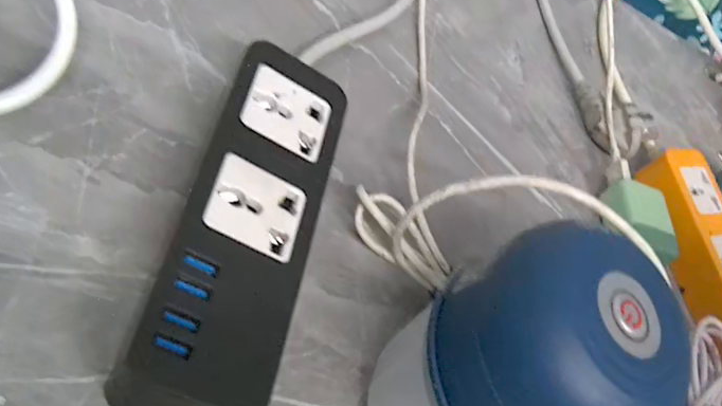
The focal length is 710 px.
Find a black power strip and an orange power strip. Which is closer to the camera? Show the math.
Black power strip: at (196, 374), depth ≈ 23.2 cm
Orange power strip: at (718, 277), depth ≈ 45.5 cm
Compare the depths: 23.2 < 45.5
Closer: black power strip
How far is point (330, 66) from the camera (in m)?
0.369
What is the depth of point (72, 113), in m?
0.276
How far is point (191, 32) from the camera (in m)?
0.325
